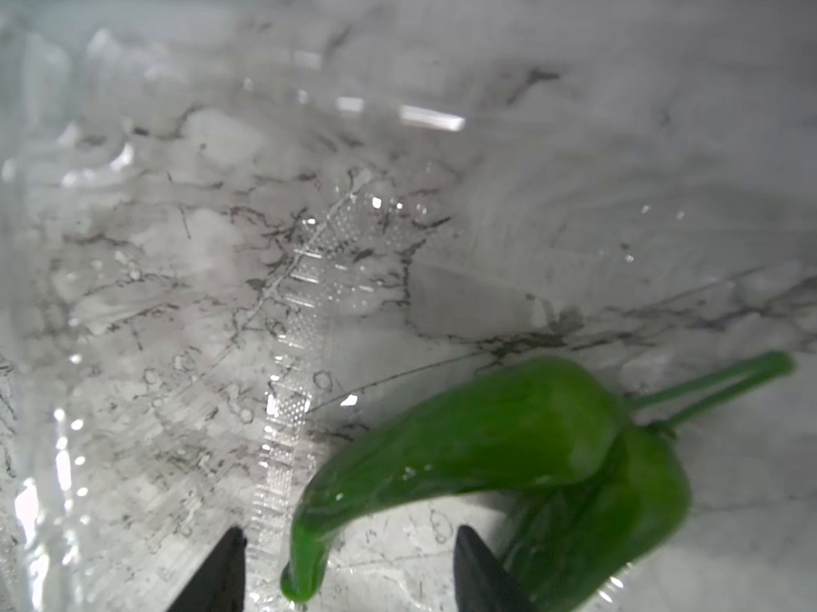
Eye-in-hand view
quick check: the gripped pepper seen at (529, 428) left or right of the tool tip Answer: Right for the gripped pepper seen at (529, 428).
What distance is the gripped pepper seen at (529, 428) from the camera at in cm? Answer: About 8.3 centimeters from the camera.
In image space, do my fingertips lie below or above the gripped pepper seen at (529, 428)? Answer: In the photo, the fingertips are below the gripped pepper seen at (529, 428).
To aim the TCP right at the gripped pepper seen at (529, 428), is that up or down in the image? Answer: The answer is up.
